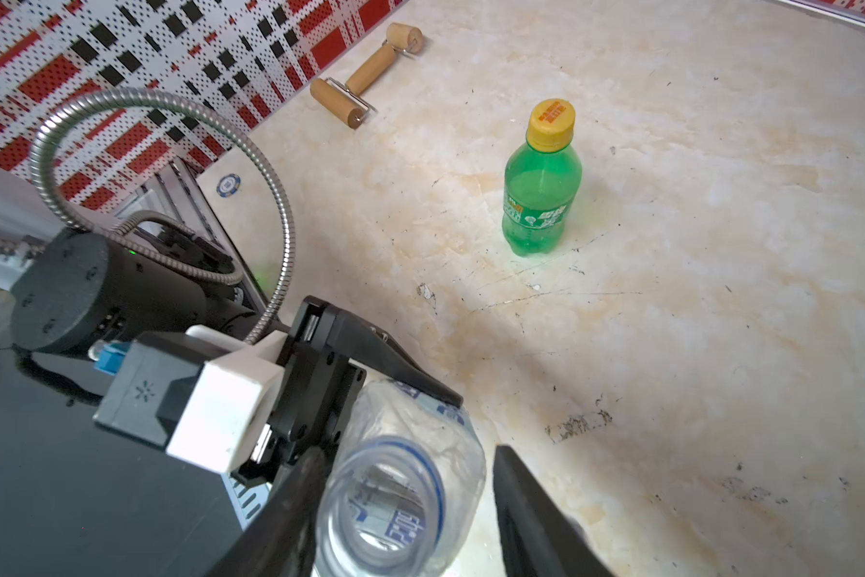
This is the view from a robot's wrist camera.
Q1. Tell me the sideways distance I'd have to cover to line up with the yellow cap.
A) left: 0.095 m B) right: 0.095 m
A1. B

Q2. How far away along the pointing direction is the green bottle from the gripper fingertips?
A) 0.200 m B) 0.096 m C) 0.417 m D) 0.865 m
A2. A

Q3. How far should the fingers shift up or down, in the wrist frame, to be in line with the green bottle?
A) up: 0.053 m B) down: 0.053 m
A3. A

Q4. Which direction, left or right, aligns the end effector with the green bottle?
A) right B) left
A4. A

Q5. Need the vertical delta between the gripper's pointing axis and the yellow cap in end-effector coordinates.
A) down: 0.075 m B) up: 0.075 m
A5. B

